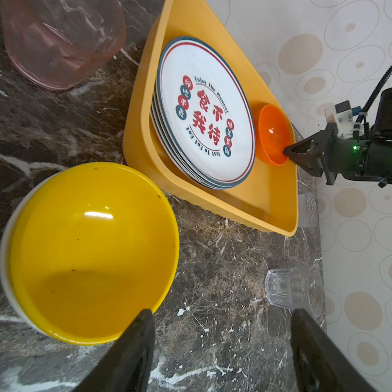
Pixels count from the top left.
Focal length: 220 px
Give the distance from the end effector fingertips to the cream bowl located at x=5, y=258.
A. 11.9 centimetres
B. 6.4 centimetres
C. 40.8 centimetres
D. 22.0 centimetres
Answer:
A
